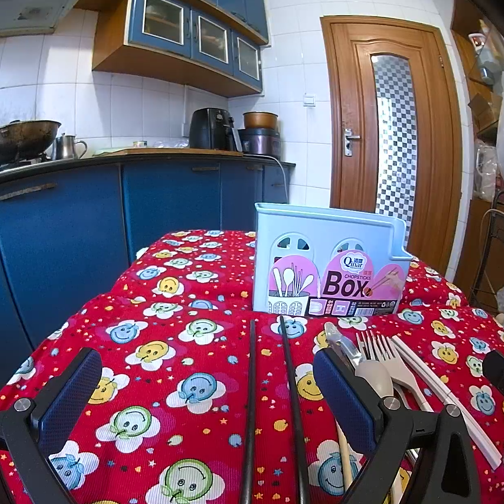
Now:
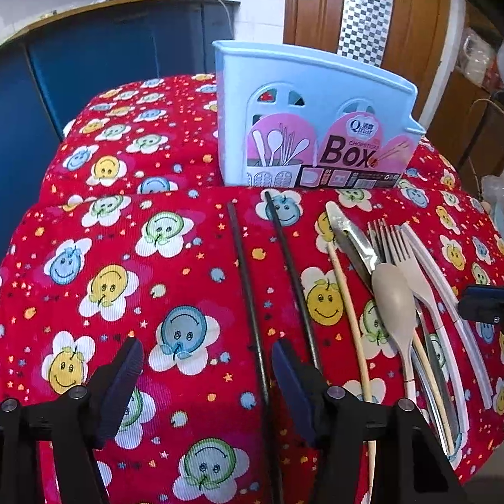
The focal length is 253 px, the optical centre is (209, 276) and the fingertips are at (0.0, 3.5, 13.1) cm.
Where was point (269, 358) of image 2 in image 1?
[259, 415]
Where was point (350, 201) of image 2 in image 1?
[348, 324]
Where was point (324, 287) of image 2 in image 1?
[313, 376]
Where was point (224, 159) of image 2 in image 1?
[254, 291]
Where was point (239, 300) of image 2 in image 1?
[244, 376]
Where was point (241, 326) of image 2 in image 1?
[242, 392]
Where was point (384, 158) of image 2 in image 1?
[378, 287]
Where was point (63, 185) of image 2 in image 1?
[133, 286]
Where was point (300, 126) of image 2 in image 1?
[306, 265]
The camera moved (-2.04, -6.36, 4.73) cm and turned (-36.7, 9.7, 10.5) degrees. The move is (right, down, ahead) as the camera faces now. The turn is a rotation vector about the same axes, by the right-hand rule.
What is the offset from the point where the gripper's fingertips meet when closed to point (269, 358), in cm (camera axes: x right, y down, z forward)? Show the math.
In image 1: (259, 415)
Lens distortion: too large to triangulate
Depth ~ 12.7 cm
Right of the camera ~ 3.2 cm
Down from the camera ~ 4.3 cm
From the fingertips = (right, down, depth) - fingertips = (3.2, 4.3, 12.7) - (0.0, 3.5, 13.1) = (3.2, 0.8, -0.4) cm
Between the fingers? maybe
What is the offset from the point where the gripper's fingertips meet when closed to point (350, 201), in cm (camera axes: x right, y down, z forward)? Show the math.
In image 1: (348, 324)
Lens distortion: too large to triangulate
Depth ~ 17.9 cm
Right of the camera ~ 11.7 cm
Down from the camera ~ -6.2 cm
From the fingertips = (right, down, depth) - fingertips = (11.7, -6.2, 17.9) - (0.0, 3.5, 13.1) = (11.7, -9.7, 4.8) cm
Between the fingers? no
